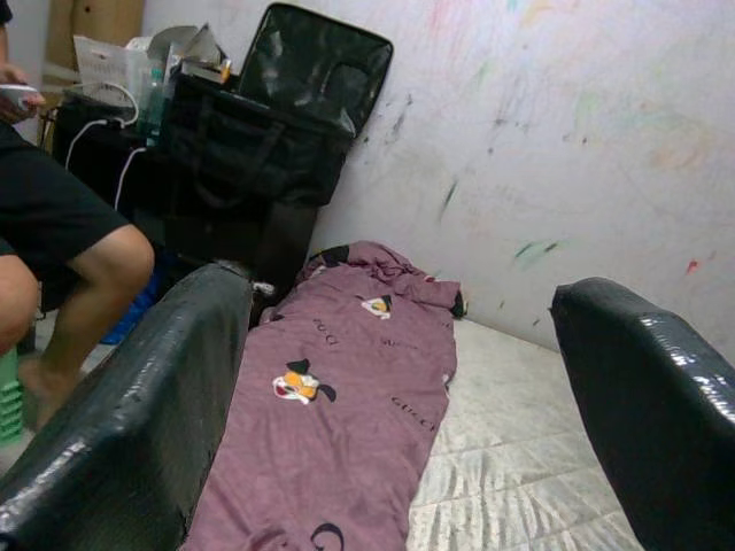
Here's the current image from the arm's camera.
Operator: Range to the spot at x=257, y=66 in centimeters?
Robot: about 145 cm
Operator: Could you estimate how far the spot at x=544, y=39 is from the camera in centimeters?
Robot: about 128 cm
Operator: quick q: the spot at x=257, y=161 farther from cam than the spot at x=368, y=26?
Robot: no
